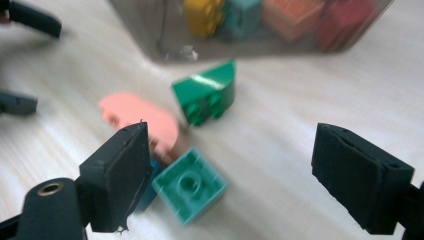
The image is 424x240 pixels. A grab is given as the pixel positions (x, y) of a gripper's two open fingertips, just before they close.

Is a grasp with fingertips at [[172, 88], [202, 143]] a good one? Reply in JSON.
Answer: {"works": false, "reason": "blocked"}

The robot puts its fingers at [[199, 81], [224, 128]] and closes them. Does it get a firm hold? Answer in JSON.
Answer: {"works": true}

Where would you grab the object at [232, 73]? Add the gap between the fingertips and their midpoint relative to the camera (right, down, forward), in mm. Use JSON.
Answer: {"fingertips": [[169, 100], [245, 101]], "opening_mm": 60, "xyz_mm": [-4, -14, 169]}

